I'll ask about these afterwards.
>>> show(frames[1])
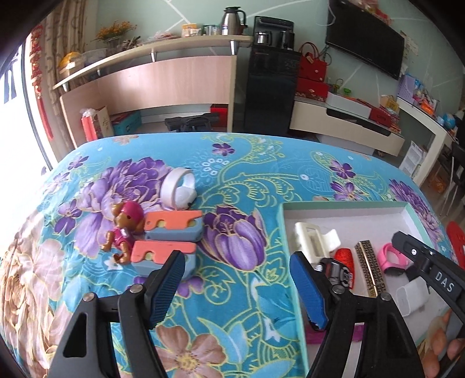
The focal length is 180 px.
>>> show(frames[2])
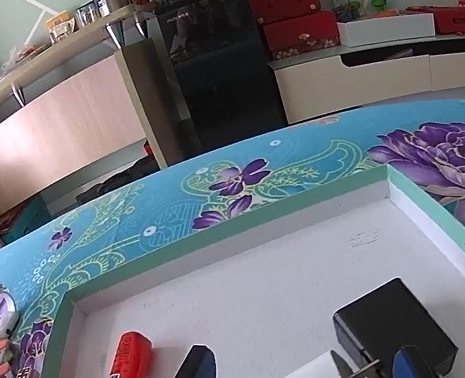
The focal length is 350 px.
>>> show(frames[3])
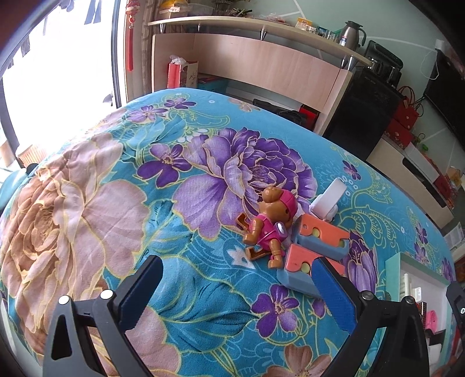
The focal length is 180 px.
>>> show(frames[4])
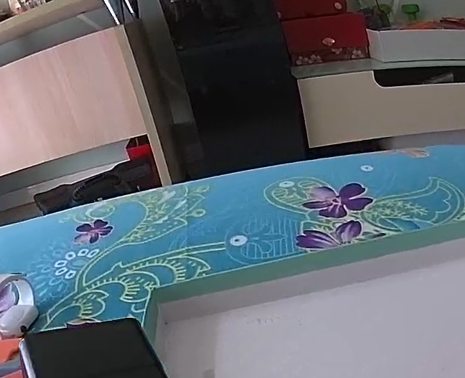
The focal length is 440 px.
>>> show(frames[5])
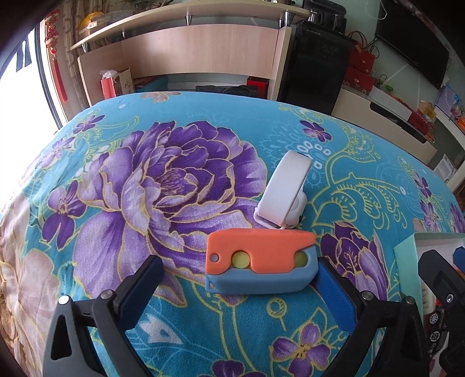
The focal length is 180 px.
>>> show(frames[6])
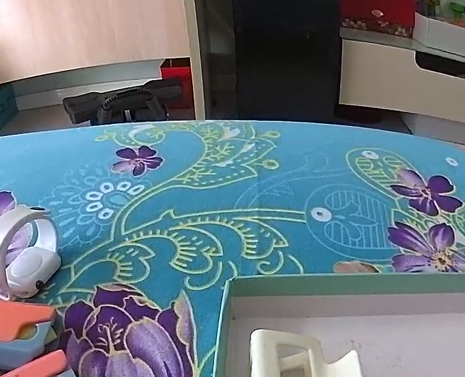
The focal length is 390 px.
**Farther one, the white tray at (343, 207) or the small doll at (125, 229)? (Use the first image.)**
white tray

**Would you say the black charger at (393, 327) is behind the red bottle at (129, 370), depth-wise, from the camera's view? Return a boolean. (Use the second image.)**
False

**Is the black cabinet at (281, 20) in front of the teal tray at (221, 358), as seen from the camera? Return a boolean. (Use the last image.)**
False

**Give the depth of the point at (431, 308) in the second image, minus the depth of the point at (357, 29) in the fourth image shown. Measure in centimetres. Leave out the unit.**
-129.8

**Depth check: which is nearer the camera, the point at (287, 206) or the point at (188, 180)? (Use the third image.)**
point at (287, 206)

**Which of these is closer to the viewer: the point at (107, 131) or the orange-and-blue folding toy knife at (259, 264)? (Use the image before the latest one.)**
orange-and-blue folding toy knife at (259, 264)

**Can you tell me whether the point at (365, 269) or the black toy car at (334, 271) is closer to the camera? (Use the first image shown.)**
black toy car at (334, 271)

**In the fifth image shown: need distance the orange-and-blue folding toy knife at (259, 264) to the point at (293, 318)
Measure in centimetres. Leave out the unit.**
4.8

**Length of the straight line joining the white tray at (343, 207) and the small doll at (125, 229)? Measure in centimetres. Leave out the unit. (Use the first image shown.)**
28.7

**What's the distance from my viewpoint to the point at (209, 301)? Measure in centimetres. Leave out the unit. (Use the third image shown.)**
12.9

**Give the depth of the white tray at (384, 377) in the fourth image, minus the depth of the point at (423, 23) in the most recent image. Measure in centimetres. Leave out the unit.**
-97.3

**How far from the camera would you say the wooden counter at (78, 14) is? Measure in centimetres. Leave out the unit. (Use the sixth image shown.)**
124.4

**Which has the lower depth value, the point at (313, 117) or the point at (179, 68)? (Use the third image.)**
point at (179, 68)

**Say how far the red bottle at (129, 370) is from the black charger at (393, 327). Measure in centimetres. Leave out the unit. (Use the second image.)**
15.4

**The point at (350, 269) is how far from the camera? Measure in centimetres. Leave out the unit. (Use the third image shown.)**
17.3

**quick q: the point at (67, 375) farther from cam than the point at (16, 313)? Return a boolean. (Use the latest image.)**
False

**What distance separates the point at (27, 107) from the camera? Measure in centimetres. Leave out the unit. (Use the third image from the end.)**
144.3

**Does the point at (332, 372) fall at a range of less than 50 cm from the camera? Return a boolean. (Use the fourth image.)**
True

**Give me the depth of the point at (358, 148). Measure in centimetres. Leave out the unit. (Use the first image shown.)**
131.3

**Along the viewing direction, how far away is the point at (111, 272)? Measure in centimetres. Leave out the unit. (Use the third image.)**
12.2

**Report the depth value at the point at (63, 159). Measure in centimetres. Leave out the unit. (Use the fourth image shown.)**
170.2

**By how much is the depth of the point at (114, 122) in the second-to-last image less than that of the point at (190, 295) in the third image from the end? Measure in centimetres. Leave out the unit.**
9.2

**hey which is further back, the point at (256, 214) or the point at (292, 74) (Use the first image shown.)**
point at (292, 74)

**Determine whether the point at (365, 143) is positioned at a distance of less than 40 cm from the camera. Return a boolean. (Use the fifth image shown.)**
True

